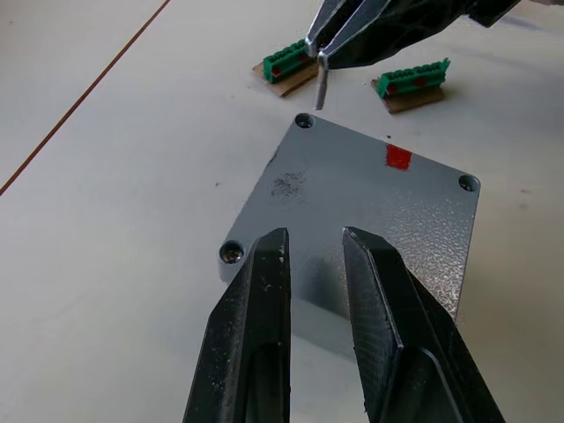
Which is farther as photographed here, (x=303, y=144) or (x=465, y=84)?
(x=465, y=84)

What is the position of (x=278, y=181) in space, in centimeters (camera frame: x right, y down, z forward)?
(-0.2, -1.1, 12.7)

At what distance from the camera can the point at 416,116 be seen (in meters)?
0.220

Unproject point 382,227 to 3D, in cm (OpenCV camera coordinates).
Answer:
(3.4, 0.6, 12.0)

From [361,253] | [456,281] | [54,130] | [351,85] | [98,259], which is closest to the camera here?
[361,253]

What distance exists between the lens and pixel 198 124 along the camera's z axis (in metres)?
0.205

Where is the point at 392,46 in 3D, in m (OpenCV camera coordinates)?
(0.040, -0.060, 0.125)

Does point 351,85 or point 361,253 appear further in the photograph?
point 351,85

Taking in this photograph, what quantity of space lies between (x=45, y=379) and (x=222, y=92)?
174 mm

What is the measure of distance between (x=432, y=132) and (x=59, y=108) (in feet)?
0.742

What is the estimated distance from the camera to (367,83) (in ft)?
0.761

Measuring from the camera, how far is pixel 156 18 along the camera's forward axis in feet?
0.827

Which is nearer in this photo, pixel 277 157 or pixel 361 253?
pixel 361 253

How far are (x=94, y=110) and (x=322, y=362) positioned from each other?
0.188 m

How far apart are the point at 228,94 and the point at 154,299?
0.133 meters

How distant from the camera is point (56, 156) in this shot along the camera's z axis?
0.187 metres

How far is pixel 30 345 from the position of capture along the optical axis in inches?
5.54

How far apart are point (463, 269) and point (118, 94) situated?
21.0 centimetres

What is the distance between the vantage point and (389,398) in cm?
6.4

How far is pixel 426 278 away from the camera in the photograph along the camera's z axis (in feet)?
0.363

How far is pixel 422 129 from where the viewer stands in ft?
0.705

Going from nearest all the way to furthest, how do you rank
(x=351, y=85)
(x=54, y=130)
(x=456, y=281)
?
(x=456, y=281) → (x=54, y=130) → (x=351, y=85)
